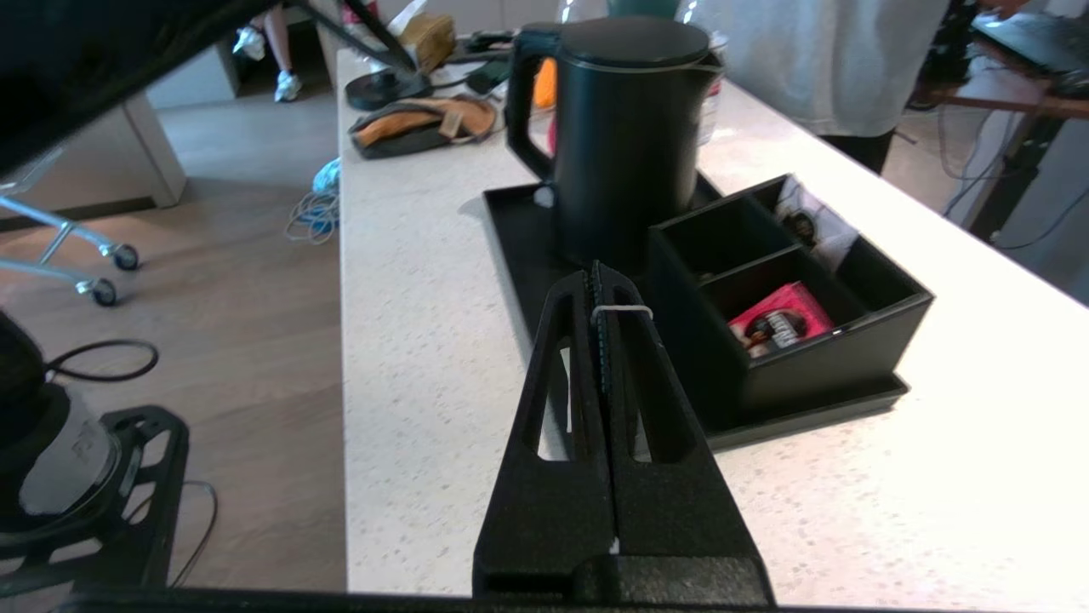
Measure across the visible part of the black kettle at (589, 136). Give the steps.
Physical span ≈ 18.3 cm
Edge pixels: (507, 124), (696, 152)
Span in the image = sqrt((696 - 507)^2 + (152 - 124)^2) = 191 px
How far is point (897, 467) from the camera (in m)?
0.355
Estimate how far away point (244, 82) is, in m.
3.519
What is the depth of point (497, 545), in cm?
7.0
